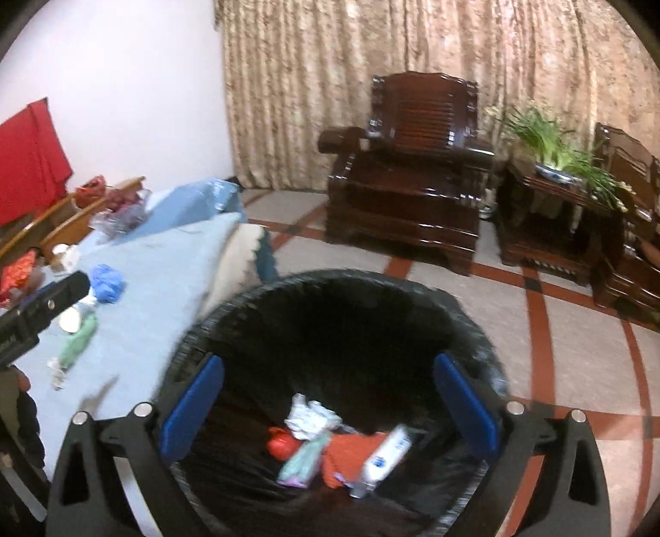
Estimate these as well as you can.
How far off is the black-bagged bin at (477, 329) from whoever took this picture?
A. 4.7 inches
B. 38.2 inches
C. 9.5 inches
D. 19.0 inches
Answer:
C. 9.5 inches
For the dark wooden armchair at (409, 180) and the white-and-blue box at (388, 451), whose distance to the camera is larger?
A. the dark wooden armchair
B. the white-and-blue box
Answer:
A. the dark wooden armchair
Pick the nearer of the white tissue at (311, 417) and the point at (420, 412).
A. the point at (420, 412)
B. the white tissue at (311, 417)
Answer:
A. the point at (420, 412)
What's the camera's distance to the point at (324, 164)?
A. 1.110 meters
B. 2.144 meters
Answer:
B. 2.144 meters
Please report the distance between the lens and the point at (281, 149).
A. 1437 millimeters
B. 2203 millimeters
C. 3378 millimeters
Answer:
B. 2203 millimeters
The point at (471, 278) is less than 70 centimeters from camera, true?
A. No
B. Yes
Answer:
A. No
